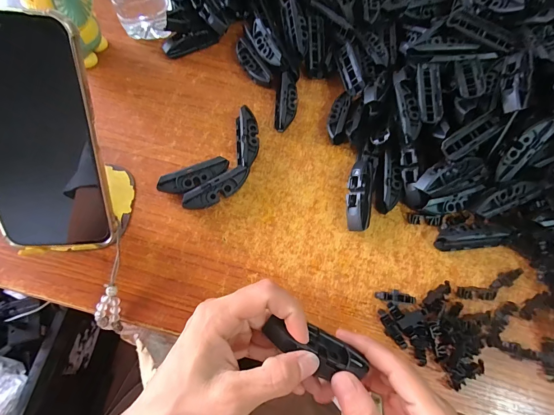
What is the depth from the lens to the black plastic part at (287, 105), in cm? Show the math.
Opposite edges: (287, 70), (283, 131)
Real span across the line of sight ≈ 6.9 cm
Span in pixels = sqrt((287 - 283)^2 + (131 - 70)^2) = 61 px
Focal length ≈ 320 px
Distance = focal length * real span / span in pixels = 320 * 6.9 / 61 = 36.2 cm
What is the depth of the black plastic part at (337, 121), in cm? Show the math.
Opposite edges: (345, 91), (333, 144)
Real span across the line of sight ≈ 5.9 cm
Span in pixels = sqrt((345 - 333)^2 + (144 - 91)^2) = 54 px
Distance = focal length * real span / span in pixels = 320 * 5.9 / 54 = 35.0 cm
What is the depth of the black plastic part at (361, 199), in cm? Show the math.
Opposite edges: (362, 158), (356, 231)
Real span across the line of sight ≈ 7.2 cm
Span in pixels = sqrt((362 - 356)^2 + (231 - 158)^2) = 73 px
Distance = focal length * real span / span in pixels = 320 * 7.2 / 73 = 31.6 cm
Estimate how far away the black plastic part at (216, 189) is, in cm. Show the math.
Opposite edges: (182, 206), (249, 169)
Real span across the line of sight ≈ 7.5 cm
Span in pixels = sqrt((249 - 182)^2 + (206 - 169)^2) = 77 px
Distance = focal length * real span / span in pixels = 320 * 7.5 / 77 = 31.2 cm
